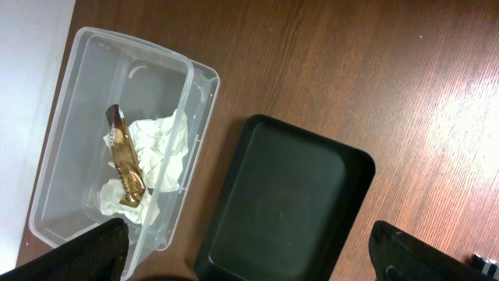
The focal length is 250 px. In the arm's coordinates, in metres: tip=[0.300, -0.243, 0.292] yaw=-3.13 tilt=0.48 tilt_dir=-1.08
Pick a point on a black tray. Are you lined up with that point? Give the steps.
Black tray: pixel (299, 179)
Spot straight below the gripper: (293, 161)
Offset right in the image: about 0.009 m
Offset up in the image: about -0.027 m
Image right, in the arm's axes = (cos(yaw), sin(yaw)) = (cos(-3.13), sin(-3.13)) = (-1.000, -0.012)
Image up, in the arm's axes = (-sin(yaw), cos(yaw)) = (0.012, -1.000)
Move = offset right * image right + offset up * image up = 0.009 * (-1.000, -0.012) + (-0.027) * (0.012, -1.000) = (-0.009, 0.027) m
New position = tip + move = (0.300, -0.243) + (-0.009, 0.027) = (0.291, -0.216) m
Distance to move = sqrt((-0.009)^2 + 0.027^2) = 0.028 m
Lined up (within 0.02 m)? 0.028 >= 0.02, so no
